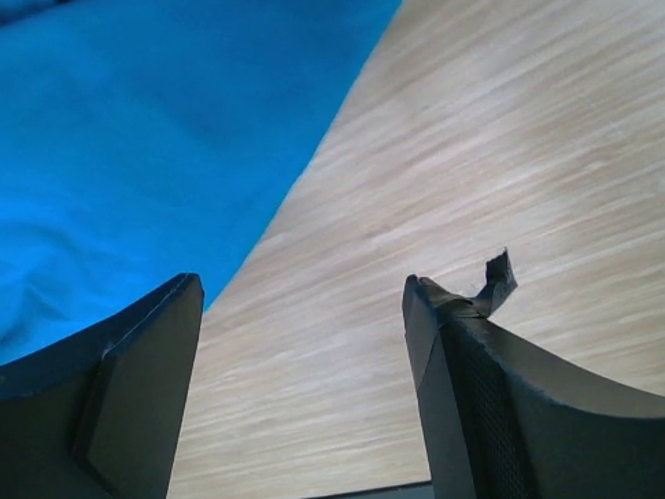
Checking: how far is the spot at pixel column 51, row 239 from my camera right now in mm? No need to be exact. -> 218 mm.
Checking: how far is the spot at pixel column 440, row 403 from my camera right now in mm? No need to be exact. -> 117 mm.
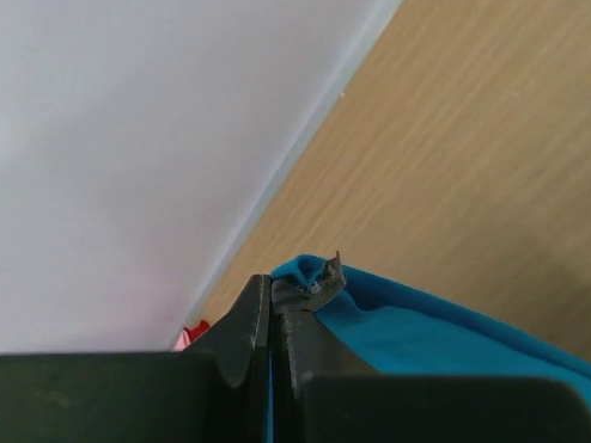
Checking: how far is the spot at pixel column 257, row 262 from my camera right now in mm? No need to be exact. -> 846 mm.
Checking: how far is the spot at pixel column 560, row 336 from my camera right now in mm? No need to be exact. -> 478 mm.
